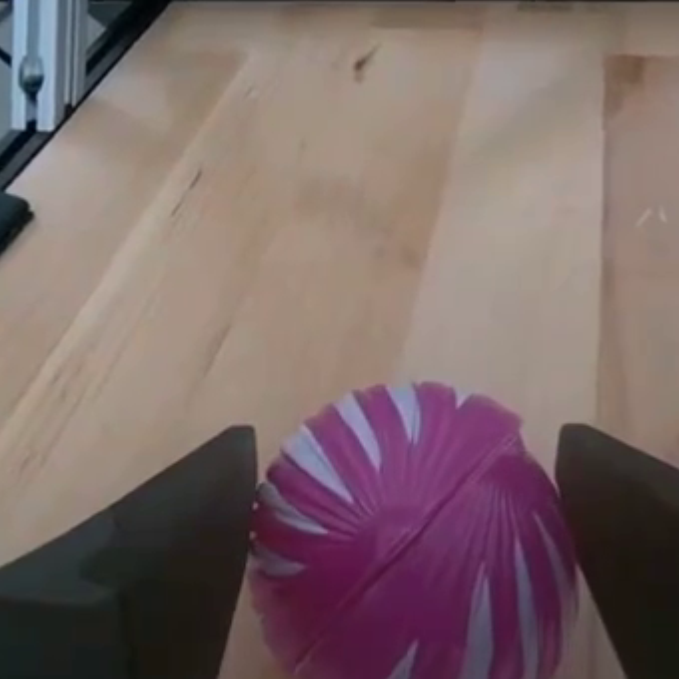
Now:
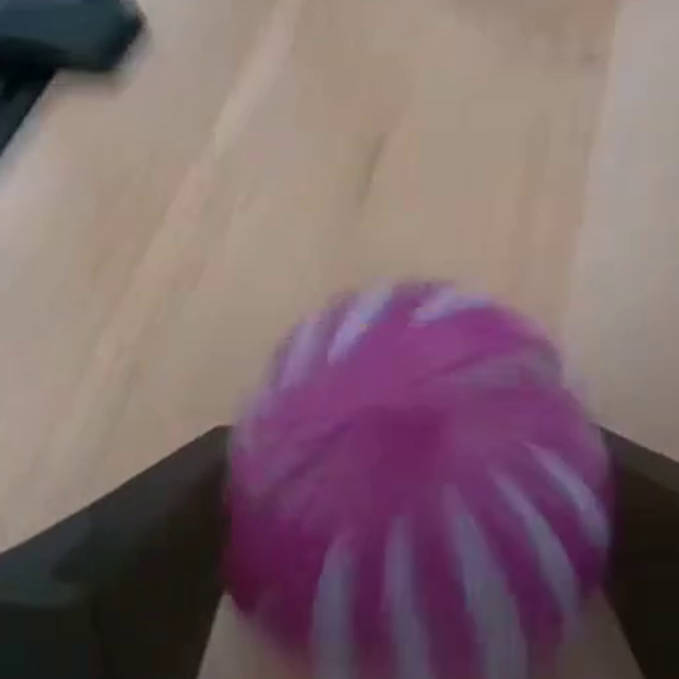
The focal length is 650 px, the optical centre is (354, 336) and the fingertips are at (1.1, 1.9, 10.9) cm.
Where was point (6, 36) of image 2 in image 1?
out of view
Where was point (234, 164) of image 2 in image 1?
[103, 330]
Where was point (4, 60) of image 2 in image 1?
out of view
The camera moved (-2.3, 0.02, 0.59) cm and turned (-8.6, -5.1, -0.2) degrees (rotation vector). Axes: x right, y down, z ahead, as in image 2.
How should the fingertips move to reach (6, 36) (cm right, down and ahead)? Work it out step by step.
Match in image 1: out of view, so can't triangulate
Estimated depth ≈ 19.2 cm
Right of the camera ≈ -10.4 cm
Down from the camera ≈ -9.0 cm
From the fingertips = (right, down, depth) − fingertips = (-10.4, -9.0, 19.2) − (1.1, 1.9, 10.9) = (-11.5, -10.9, 8.3) cm
Would closing now pinch that exact spot? no
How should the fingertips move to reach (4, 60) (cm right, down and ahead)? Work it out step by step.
Match in image 1: out of view, so can't triangulate
Estimated depth ≈ 19.3 cm
Right of the camera ≈ -10.5 cm
Down from the camera ≈ -8.3 cm
From the fingertips = (right, down, depth) − fingertips = (-10.5, -8.3, 19.3) − (1.1, 1.9, 10.9) = (-11.6, -10.2, 8.4) cm
Would closing now pinch that exact spot? no
